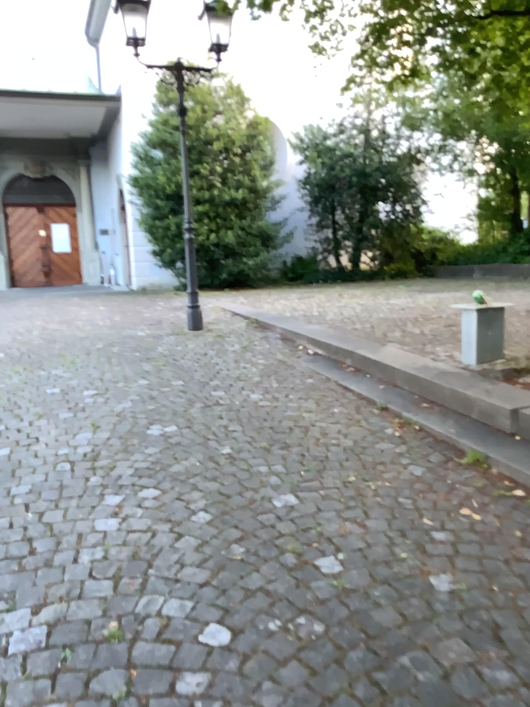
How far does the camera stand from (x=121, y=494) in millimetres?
2713

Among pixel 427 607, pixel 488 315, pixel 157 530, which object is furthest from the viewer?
pixel 488 315

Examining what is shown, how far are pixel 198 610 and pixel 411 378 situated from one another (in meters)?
2.68

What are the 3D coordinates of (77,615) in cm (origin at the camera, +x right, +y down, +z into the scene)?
(-60, 87, 187)

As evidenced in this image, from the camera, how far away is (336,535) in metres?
2.34

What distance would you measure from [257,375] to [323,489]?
2.23 metres

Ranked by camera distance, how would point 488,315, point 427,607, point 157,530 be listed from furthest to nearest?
point 488,315 > point 157,530 > point 427,607

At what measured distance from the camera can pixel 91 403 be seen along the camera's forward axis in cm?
418

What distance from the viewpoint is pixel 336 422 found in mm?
3715

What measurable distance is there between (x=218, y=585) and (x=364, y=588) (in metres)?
0.50

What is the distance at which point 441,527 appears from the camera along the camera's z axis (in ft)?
7.81

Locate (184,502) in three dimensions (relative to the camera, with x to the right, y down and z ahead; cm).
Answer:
(-36, 71, 262)

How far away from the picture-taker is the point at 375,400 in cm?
417

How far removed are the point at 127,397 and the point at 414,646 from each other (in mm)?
3019

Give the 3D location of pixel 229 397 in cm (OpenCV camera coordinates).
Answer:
(-26, 38, 427)

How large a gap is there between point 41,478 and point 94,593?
1104 mm

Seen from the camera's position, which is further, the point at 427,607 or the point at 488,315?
the point at 488,315

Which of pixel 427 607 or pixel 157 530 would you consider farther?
pixel 157 530

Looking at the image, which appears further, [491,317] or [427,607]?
[491,317]

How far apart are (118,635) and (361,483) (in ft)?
4.62

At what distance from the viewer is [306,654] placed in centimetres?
168

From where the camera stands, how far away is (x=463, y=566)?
2.11 meters

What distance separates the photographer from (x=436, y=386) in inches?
153
